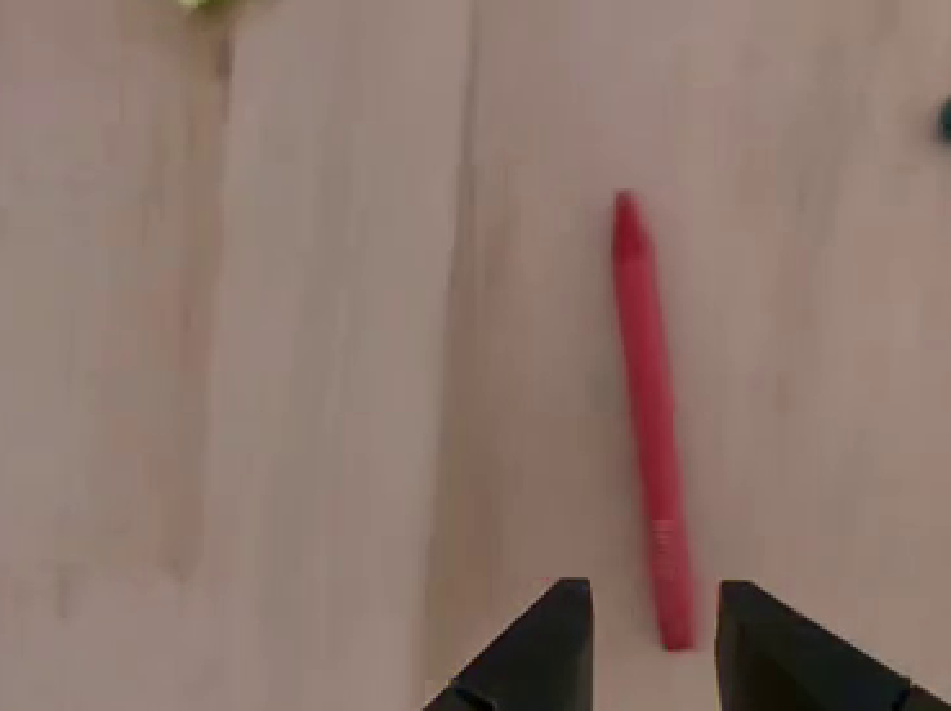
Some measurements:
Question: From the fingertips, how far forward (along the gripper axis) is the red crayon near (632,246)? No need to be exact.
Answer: 0.06 m.

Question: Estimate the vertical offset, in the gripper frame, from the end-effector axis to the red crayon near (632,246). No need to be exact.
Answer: 0.04 m up.

